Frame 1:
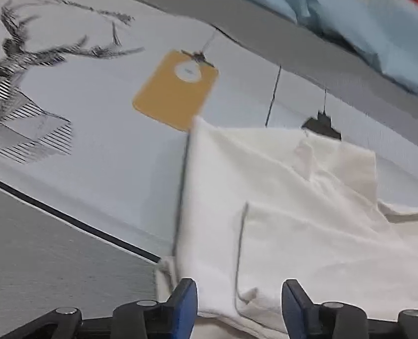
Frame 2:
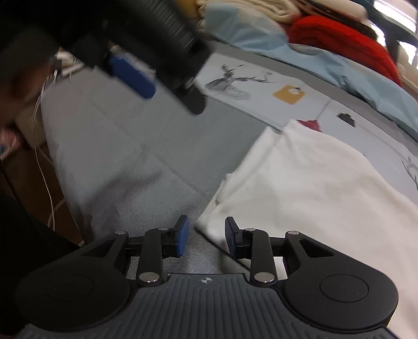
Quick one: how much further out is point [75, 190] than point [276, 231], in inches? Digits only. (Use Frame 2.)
2.2

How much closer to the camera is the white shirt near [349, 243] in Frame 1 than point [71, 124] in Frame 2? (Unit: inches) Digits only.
2.4

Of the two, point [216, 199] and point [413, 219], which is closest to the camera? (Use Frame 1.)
point [216, 199]

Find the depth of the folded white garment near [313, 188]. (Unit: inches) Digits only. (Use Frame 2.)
9.0

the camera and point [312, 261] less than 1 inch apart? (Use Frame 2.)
No.

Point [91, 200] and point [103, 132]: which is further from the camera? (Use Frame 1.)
point [103, 132]

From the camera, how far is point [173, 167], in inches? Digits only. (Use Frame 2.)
11.2

